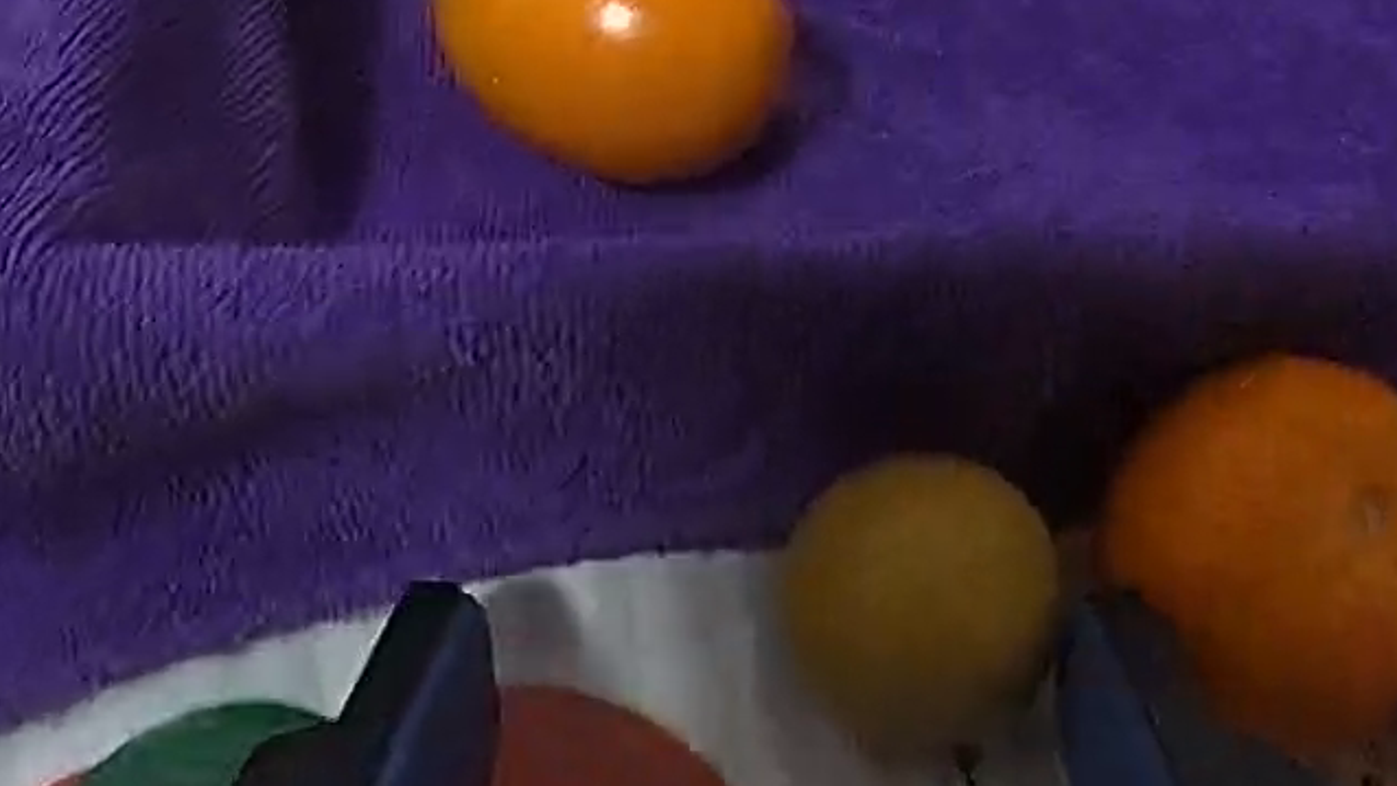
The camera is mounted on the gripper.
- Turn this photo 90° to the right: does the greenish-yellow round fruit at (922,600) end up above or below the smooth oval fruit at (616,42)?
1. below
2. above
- 1
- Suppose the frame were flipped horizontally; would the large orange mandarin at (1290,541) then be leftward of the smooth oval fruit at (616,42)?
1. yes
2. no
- 1
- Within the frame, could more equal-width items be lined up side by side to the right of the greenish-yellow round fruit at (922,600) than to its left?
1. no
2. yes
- 1
